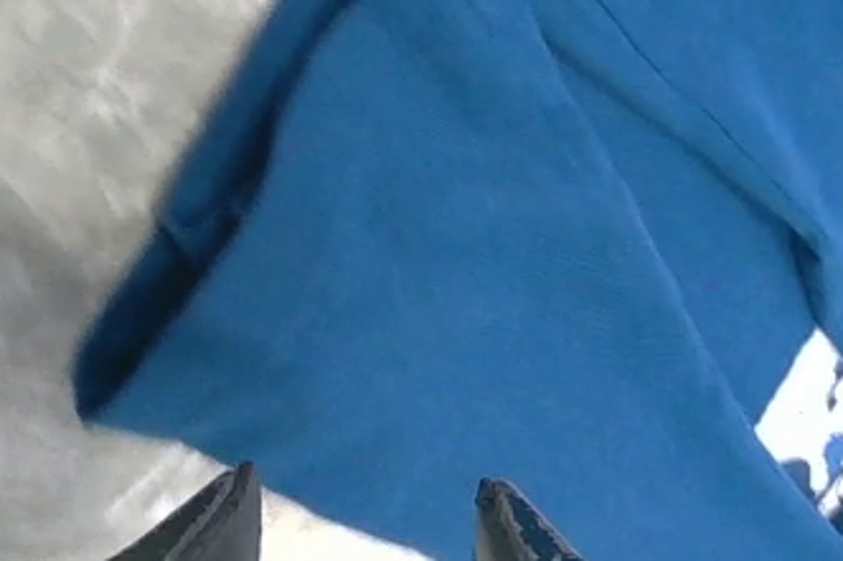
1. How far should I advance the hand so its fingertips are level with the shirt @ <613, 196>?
11.8 centimeters.
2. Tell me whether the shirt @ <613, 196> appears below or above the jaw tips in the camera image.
Above.
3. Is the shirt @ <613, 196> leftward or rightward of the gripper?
Right.
